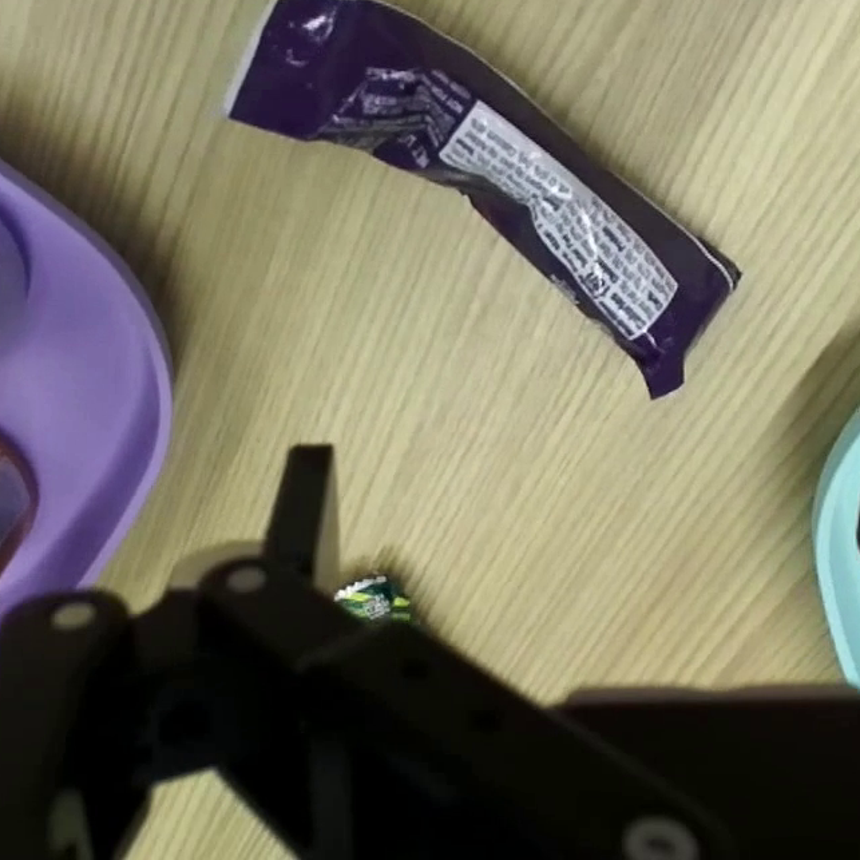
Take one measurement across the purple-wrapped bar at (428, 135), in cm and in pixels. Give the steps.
True size ≈ 13.7 cm
Edge pixels: (261, 24), (710, 322)
Size in the image = √((710 − 261)² + (322 − 24)²) = 539 px
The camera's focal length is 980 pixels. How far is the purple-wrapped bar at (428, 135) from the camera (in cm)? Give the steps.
Distance = focal length × true size / size in the image = 980 × 13.7 / 539 = 24.9 cm
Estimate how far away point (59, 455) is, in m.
0.308
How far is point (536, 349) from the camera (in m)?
0.289
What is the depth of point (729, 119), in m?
0.259
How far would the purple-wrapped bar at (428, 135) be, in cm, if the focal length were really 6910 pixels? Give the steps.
Distance = focal length × true size / size in the image = 6910 × 13.7 / 539 = 175.6 cm
